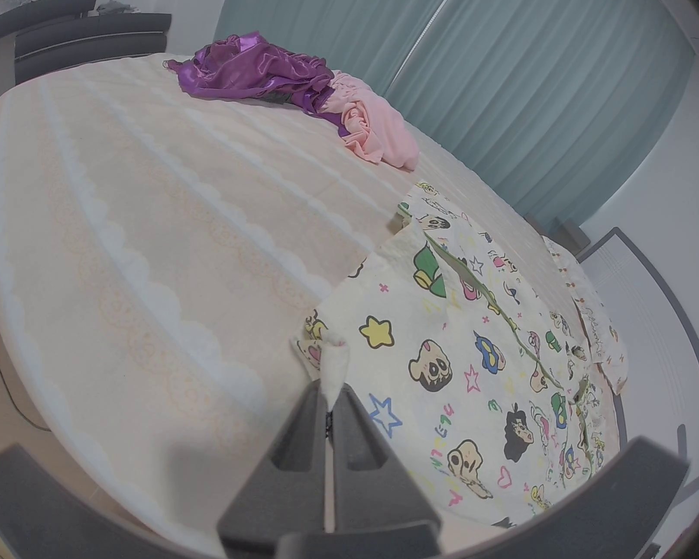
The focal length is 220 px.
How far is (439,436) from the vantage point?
4.77 inches

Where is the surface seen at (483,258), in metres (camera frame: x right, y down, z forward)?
(0.202, -0.030, 0.312)

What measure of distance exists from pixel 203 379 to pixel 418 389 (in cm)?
11.9

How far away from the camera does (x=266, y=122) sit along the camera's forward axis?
0.861ft

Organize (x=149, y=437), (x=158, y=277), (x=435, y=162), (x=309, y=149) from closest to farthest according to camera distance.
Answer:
(x=149, y=437) < (x=158, y=277) < (x=309, y=149) < (x=435, y=162)

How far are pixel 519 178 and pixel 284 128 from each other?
1.615 m

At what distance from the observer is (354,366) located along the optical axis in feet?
0.391

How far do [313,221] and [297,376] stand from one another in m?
0.126

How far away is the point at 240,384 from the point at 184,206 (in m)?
0.123

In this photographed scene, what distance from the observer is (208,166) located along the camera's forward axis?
161mm

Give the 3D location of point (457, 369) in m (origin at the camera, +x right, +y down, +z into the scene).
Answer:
(0.085, 0.070, 0.162)

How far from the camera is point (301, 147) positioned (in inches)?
10.35

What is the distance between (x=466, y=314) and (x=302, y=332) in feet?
0.539

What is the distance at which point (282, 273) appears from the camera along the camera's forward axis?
0.456 ft

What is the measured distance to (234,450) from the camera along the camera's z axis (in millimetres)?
76

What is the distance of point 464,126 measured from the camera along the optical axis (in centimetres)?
114.0

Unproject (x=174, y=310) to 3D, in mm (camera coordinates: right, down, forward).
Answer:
(-86, 17, 92)

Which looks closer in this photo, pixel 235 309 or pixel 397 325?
pixel 235 309

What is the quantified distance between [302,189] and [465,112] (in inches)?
58.64

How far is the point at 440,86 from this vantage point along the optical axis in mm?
1032

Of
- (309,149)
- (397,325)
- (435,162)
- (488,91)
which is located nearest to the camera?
(397,325)

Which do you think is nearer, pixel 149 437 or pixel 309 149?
pixel 149 437

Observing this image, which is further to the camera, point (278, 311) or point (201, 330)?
point (278, 311)
